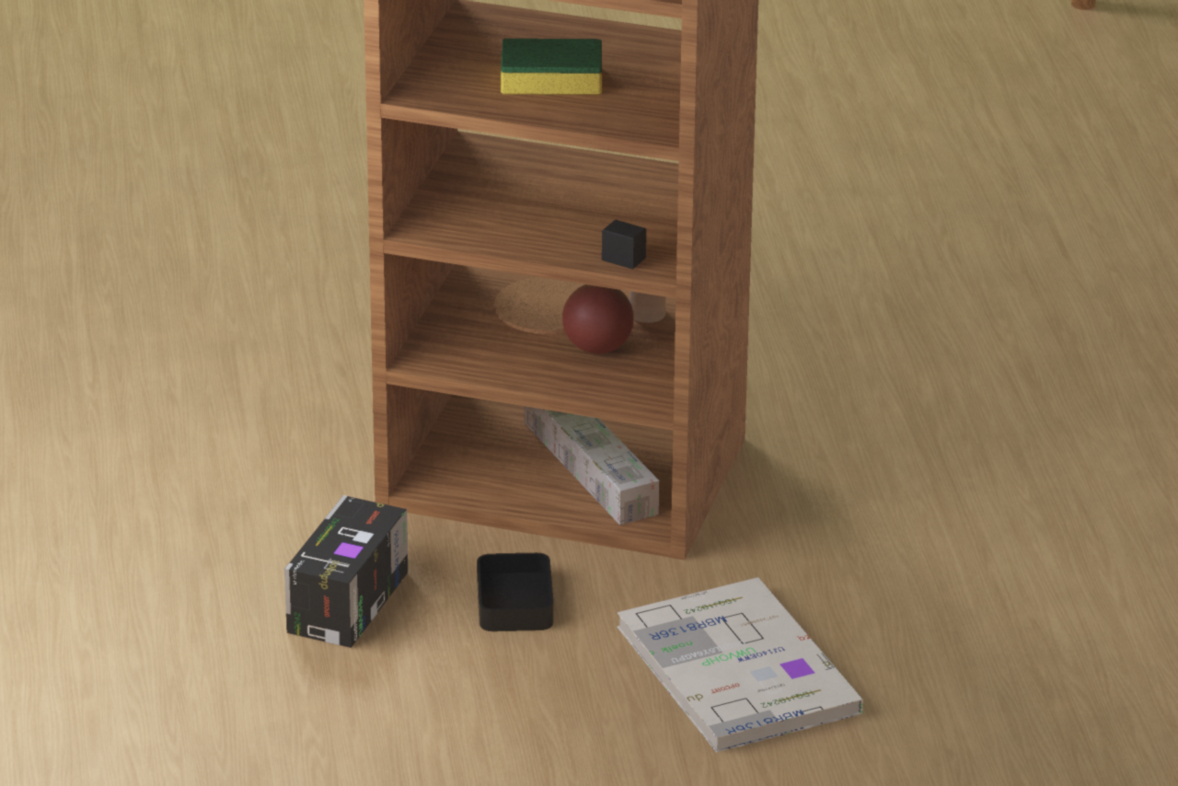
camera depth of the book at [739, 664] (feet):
13
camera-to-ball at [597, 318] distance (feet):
13
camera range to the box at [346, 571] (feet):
13
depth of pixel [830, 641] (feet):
13
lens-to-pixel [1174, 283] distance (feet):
15
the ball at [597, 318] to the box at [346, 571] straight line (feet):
1
